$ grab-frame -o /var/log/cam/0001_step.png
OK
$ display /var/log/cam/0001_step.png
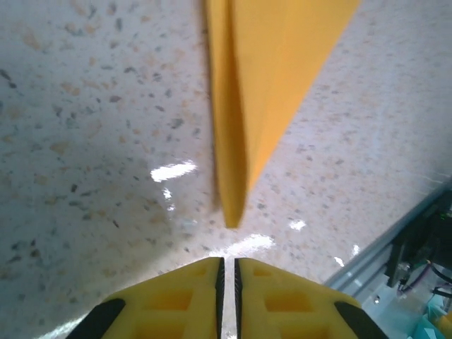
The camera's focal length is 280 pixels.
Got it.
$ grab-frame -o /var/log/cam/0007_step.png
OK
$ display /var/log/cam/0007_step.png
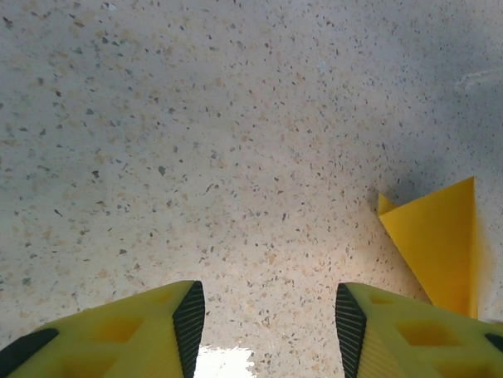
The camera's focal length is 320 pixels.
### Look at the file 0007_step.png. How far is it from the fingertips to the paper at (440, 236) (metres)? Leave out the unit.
0.171

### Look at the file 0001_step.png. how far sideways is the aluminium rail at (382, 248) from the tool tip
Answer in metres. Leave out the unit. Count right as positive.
0.157

